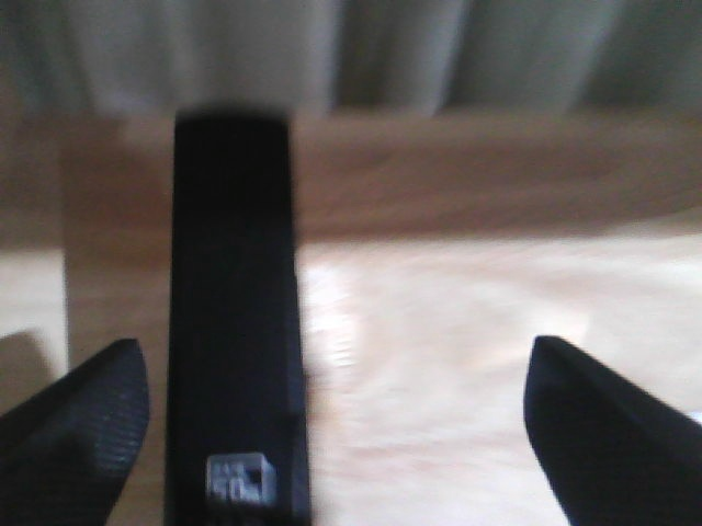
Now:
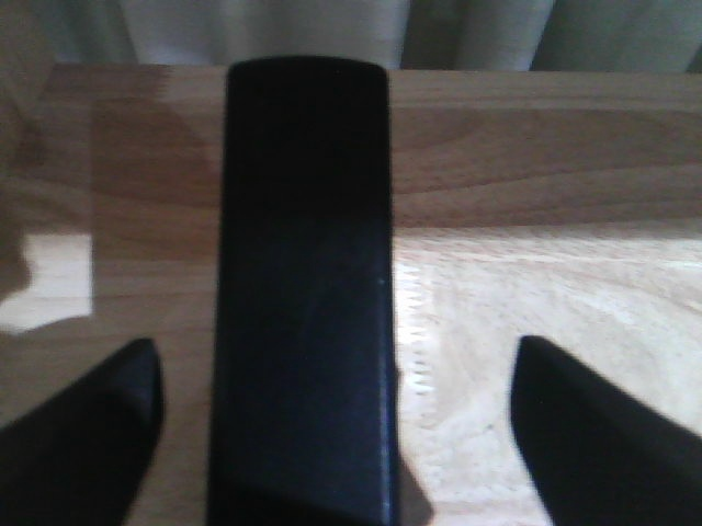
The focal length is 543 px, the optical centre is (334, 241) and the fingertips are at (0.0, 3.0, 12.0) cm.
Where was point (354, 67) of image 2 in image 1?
[264, 123]
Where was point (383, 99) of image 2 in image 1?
[285, 143]
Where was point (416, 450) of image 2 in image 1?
[339, 411]
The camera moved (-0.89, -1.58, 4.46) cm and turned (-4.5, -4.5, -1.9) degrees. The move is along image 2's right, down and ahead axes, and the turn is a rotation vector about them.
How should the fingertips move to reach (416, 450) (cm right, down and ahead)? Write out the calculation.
In image 1: (339, 411)
Lens distortion: small
Without the rotation = (339, 411) rotated by (4.5, 4.5, 1.9) degrees = (376, 366)
Parallax in y = 366 - 450 = -84 px
Pixels from centre = 366 - 241 = 125 px
Depth = (focal length · move down - pixels from centre · move ahead) / parallax = (543 · (-1.58) - 125 · 4.46) / (-84) = (-857.94 - 557.5) / (-84) = -1415.44 / (-84) = 16.9 cm
Right of the camera = (x - centre x) · depth / focal length = (416 - 334) · 16.9 / 543 = 2.6 cm
Down from the camera = (y - centre y) · depth / focal length = (450 - 241) · 16.9 / 543 = 6.5 cm
Offset = (right, down, depth) - fingertips = (2.6, 6.5, 16.9) - (0.0, 3.0, 12.0) = (2.6, 3.5, 4.9) cm
Would the fingertips close on that exact spot? no
